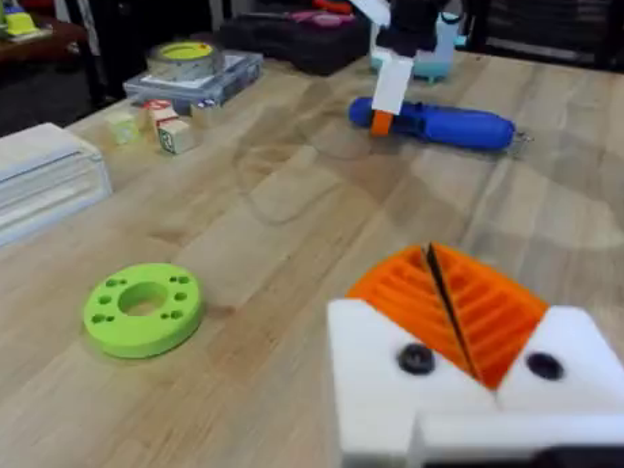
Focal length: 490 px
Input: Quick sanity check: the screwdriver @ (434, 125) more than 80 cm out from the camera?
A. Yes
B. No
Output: B
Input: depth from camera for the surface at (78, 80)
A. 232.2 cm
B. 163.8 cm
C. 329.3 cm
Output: C
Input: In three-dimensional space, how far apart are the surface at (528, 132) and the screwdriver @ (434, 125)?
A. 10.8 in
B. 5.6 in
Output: B
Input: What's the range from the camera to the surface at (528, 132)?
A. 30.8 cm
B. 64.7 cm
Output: B
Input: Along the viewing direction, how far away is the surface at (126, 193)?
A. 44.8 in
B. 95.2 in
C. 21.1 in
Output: C
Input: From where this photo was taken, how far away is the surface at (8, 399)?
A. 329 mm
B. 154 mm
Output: A
